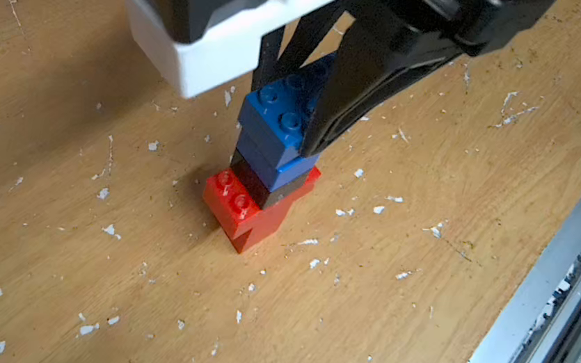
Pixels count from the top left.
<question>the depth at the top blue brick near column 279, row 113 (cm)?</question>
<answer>21.5 centimeters.</answer>
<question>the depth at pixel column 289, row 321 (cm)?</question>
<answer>30.1 centimeters.</answer>
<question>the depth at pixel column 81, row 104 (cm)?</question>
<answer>32.3 centimeters.</answer>
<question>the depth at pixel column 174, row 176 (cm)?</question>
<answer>32.1 centimeters.</answer>
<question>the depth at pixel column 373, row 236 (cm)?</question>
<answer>34.8 centimeters.</answer>
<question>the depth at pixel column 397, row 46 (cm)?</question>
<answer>16.1 centimeters.</answer>
